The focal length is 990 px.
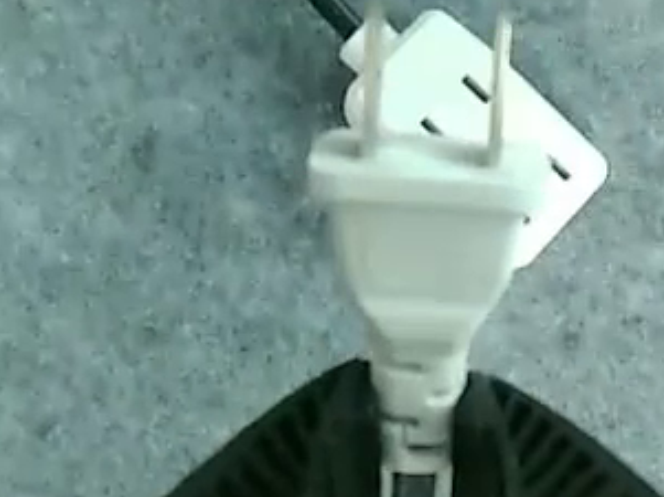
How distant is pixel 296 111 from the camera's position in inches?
8.27

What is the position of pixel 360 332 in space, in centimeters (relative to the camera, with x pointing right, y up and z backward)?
(0.6, -1.7, -20.6)

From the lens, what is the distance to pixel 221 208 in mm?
209

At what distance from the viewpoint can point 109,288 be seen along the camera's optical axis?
0.686 ft

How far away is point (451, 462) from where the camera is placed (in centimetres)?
12.3

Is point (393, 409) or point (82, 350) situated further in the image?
point (82, 350)

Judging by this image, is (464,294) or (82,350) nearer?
(464,294)

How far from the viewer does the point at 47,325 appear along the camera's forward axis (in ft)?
0.686

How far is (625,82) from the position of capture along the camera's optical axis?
0.207 m

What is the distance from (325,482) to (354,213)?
0.029 metres

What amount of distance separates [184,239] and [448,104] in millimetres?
61

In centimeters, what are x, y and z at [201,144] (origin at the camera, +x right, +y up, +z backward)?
(-2.6, 2.1, -21.0)

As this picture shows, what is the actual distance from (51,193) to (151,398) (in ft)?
0.150

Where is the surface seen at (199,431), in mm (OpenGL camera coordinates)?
(-26, -36, -206)

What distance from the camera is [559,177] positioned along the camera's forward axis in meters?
0.187

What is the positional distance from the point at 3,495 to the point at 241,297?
5.8 cm

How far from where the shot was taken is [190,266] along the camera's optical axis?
0.685ft

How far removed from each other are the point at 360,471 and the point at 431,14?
0.104 meters

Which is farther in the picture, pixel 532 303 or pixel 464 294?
pixel 532 303

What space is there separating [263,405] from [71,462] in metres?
0.038

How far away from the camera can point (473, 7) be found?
0.688ft
